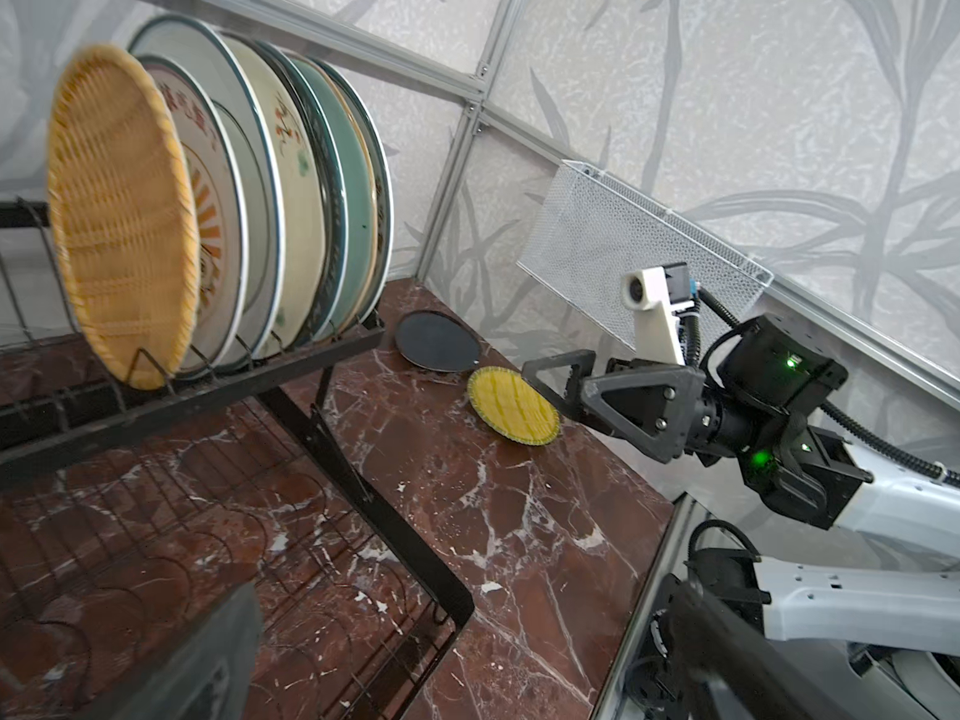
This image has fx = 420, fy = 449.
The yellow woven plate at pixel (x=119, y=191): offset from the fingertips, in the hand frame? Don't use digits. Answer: Left: twenty-one centimetres, then up: six centimetres, then forward: twenty-one centimetres
